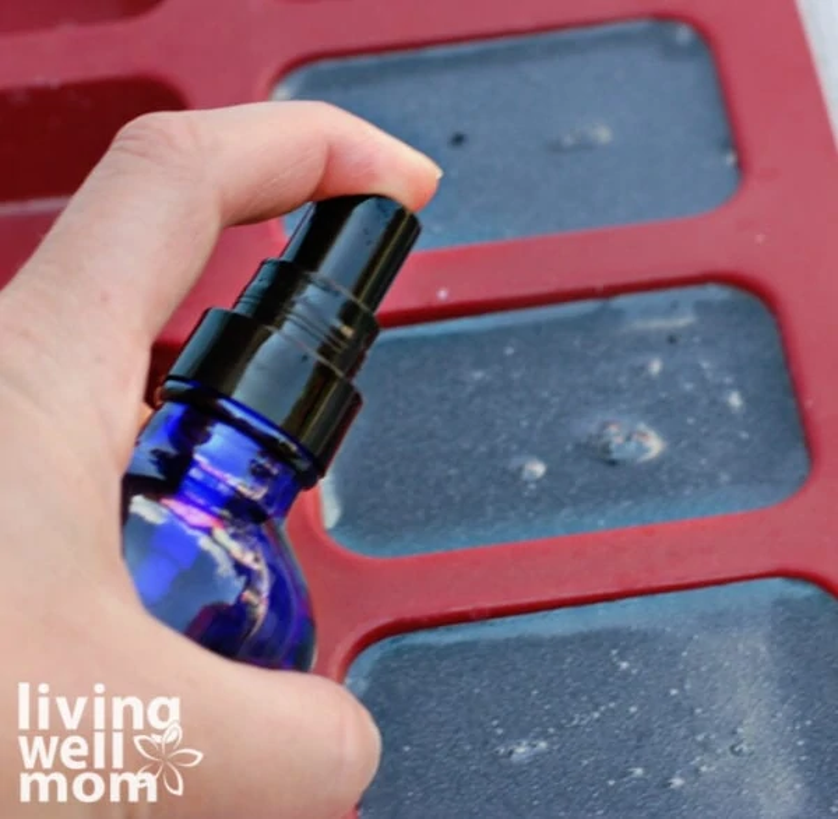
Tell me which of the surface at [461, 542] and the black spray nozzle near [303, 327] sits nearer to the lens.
It looks like the black spray nozzle near [303, 327] is nearer.
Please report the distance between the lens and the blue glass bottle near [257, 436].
It's 240 mm away.
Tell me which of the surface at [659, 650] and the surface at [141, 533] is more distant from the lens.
The surface at [659, 650] is more distant.
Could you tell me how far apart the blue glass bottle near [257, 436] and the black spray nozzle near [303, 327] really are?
It comes to 17 mm.
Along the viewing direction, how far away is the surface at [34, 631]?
Around 210 mm.
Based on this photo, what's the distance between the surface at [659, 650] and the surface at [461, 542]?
roughly 41 mm
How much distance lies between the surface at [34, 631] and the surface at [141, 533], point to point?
The distance is about 32 mm.
